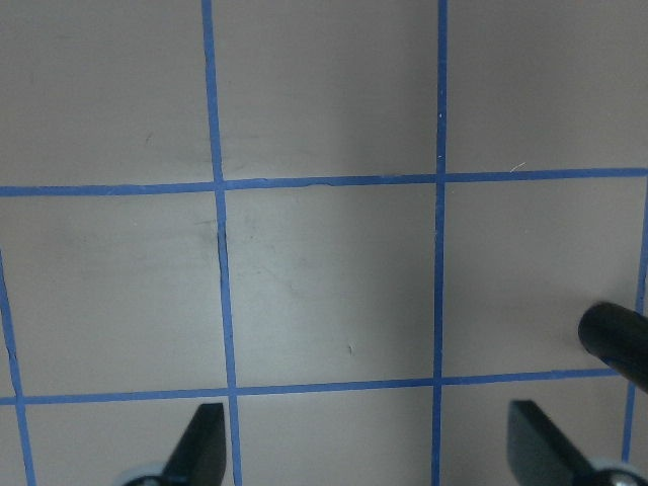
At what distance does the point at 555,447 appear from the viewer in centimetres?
11.7

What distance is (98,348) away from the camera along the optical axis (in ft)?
1.729

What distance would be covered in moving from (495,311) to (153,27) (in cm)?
48.1

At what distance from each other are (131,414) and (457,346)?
0.387 meters

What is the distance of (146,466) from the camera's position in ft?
1.818

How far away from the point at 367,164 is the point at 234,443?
361 millimetres

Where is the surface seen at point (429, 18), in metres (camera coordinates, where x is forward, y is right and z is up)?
(0.485, 0.105, 0.232)

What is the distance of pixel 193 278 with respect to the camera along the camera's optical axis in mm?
519

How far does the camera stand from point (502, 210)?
52.3 centimetres

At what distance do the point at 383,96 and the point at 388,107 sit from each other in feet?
0.042

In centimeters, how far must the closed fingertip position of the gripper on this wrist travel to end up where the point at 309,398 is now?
41.0

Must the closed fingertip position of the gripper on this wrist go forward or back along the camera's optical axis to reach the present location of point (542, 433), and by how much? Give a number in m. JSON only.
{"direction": "back", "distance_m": 0.037}

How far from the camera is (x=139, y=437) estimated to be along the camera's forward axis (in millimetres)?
547

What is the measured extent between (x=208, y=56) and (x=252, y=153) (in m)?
0.107

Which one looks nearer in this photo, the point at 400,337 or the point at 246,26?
the point at 246,26

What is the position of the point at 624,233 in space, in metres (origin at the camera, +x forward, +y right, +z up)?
(0.535, 0.339, 0.010)

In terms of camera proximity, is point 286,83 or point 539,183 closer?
point 286,83

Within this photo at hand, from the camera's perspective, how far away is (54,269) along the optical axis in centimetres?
51.0

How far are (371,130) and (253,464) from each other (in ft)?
1.357

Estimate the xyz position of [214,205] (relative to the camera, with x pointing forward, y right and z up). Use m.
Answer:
(0.506, -0.124, 0.040)

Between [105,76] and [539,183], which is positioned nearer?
[105,76]

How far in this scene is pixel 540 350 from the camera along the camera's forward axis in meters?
0.555

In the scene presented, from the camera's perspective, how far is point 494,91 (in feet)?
1.644

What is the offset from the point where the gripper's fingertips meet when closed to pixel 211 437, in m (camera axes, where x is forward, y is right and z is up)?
(-0.031, -0.044, 0.004)

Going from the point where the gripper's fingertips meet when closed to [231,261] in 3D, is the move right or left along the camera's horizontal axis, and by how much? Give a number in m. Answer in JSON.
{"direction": "left", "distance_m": 0.119}
